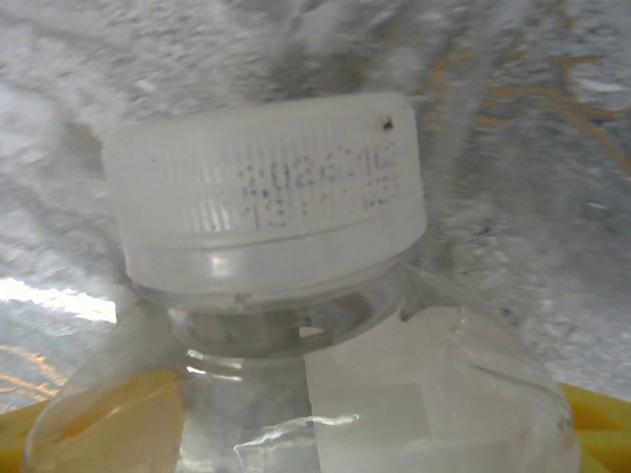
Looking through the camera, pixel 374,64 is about 7.7 centimeters away.
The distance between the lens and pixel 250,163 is 6.6 centimeters.
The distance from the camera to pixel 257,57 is 7.5 centimeters.
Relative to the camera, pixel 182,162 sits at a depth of 6.8 centimeters.
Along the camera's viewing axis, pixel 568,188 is 8.6 centimeters out.
